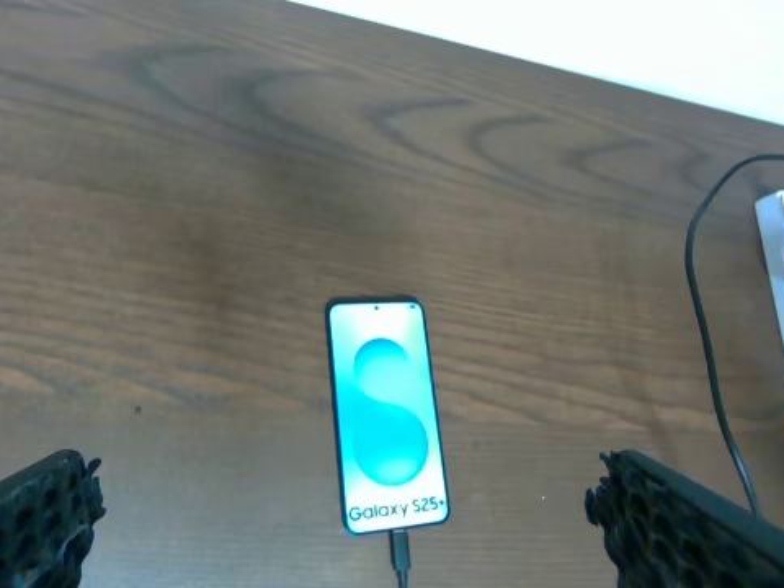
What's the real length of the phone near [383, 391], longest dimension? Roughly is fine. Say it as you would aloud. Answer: sixteen centimetres
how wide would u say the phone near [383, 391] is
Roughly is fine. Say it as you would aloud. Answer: seven centimetres
